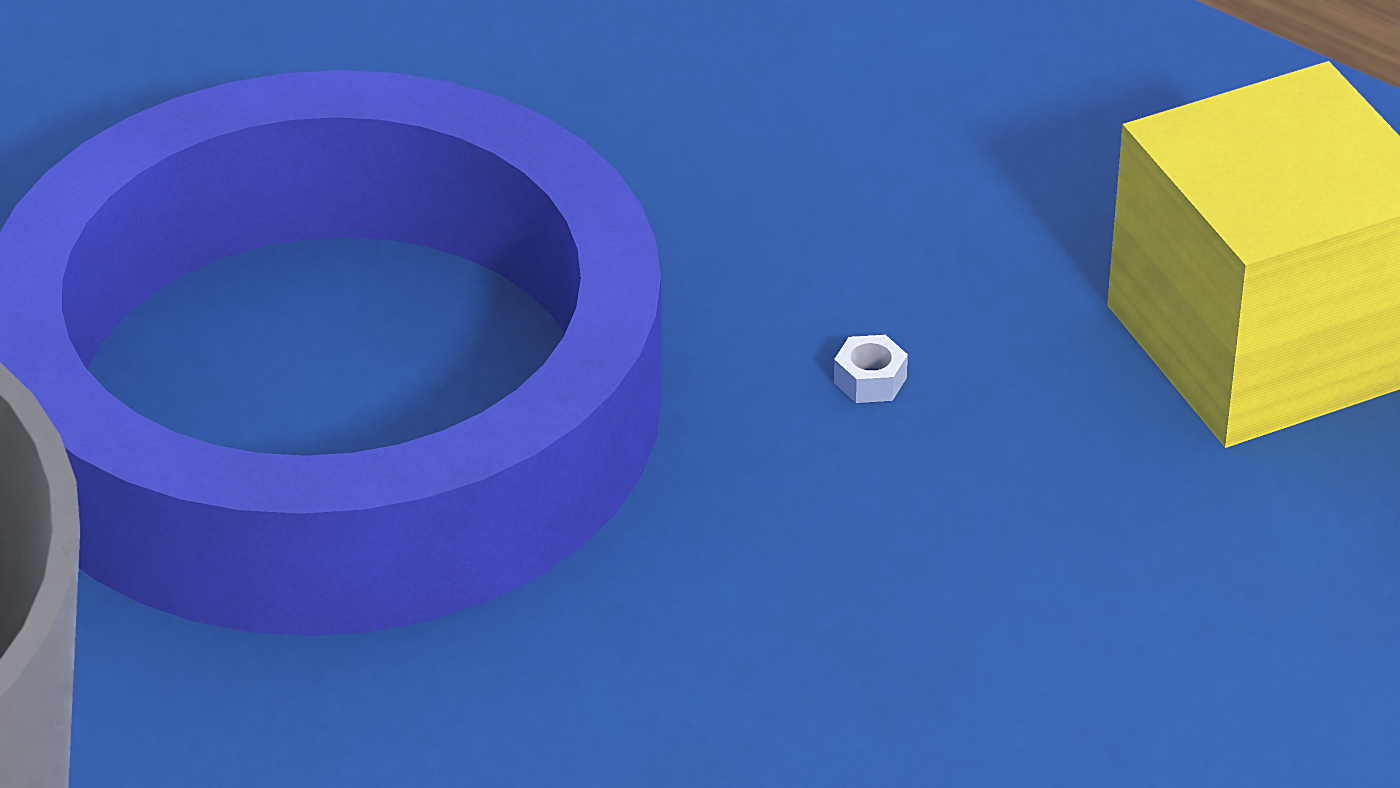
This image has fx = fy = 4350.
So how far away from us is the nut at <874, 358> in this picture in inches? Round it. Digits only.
26
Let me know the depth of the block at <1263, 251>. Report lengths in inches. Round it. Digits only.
25
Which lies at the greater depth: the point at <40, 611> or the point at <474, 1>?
point at <474, 1>
